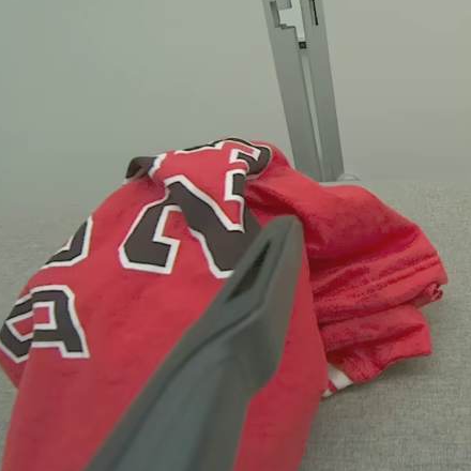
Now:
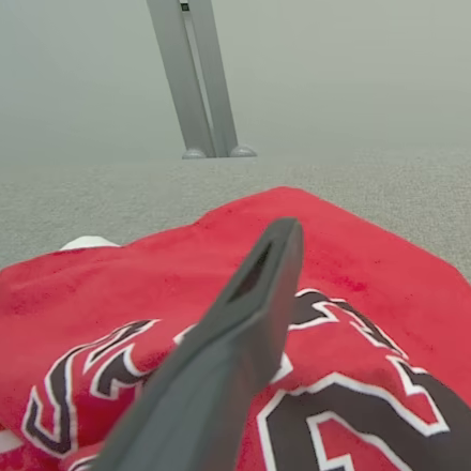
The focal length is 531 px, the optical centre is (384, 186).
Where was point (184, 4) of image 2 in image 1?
[302, 43]
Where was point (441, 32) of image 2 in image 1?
out of view
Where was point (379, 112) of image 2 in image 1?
out of view
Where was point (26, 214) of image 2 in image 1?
hidden
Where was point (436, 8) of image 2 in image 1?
out of view
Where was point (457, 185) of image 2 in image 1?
out of view
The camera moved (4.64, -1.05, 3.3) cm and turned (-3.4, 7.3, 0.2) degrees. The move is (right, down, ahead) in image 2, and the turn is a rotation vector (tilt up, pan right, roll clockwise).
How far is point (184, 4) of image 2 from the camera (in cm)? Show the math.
Same point in image 1: (302, 43)
Lens distortion: small
Corrected for the turn = (302, 43) rotated by (3.4, -7.3, -0.2) degrees = (228, 4)
Shift in x = 228 - 184 = 44 px
Pixels from centre = 228 - 384 = -156 px
Depth = (focal length * move right - pixels from centre * move ahead) / shift = (531 * 4.64 - (-156) * 3.3) / 44 = (2463.84 - (-514.8)) / 44 = 2978.64 / 44 = 67.7 cm
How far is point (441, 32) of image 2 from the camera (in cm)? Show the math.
Same point in image 1: out of view, so can't triangulate
Depth ≈ 69.8 cm
